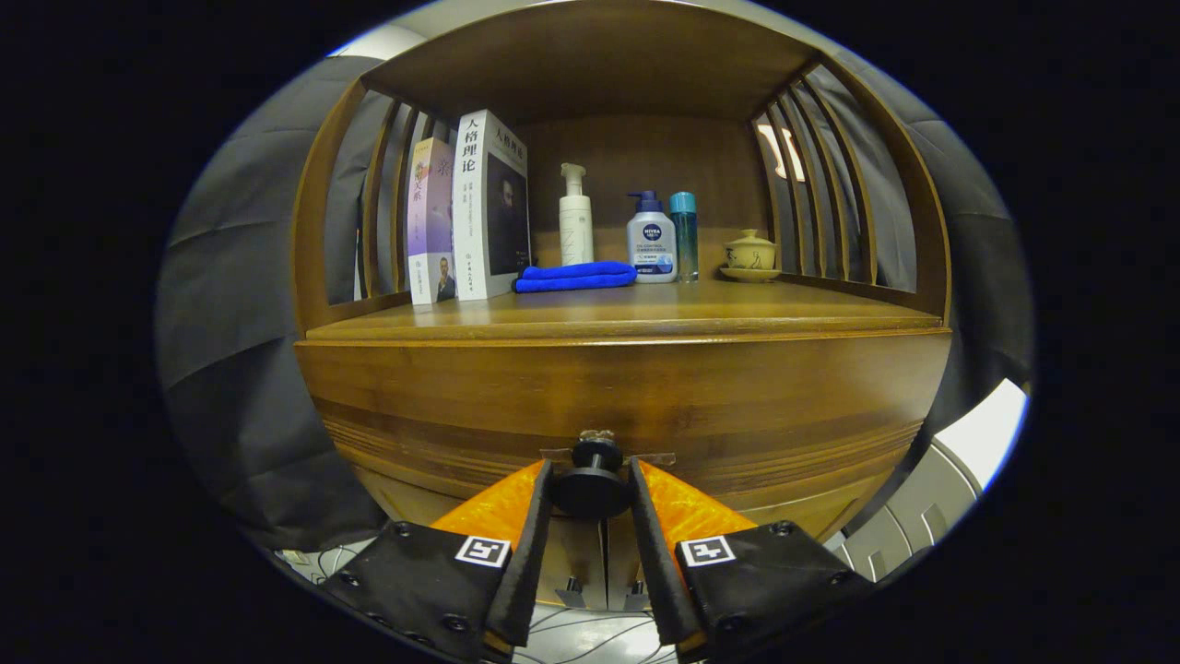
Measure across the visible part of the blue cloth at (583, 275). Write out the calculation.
Actual span ≈ 13.4 cm
Edges: (517, 279), (636, 272)
Span in pixels = √((636 - 517)² + (279 - 272)²) = 119 px
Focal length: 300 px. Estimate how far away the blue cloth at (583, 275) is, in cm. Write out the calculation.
Distance from the camera = focal length · actual span / span in pixels = 300 · 13.4 / 119 = 33.8 cm
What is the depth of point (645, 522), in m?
0.088
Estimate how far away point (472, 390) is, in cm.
15.8
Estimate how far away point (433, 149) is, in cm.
24.5
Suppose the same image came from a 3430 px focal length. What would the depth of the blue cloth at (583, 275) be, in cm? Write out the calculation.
Distance from the camera = focal length · actual span / span in pixels = 3430 · 13.4 / 119 = 386.2 cm
